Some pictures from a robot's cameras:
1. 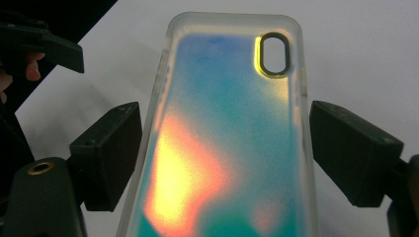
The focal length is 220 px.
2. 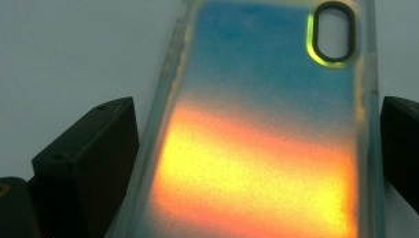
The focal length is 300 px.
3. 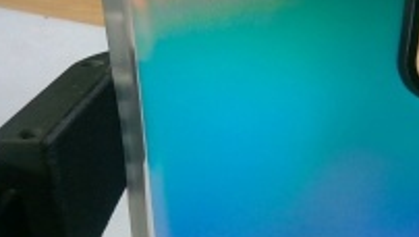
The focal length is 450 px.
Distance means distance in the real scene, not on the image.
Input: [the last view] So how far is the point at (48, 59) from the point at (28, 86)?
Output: The vector from the point at (48, 59) to the point at (28, 86) has a length of 0.035 meters.
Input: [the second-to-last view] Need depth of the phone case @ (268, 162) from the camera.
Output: The camera sees the phone case @ (268, 162) at a depth of 0.087 meters.
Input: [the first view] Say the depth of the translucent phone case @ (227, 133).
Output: The range from the camera to the translucent phone case @ (227, 133) is 0.086 meters.
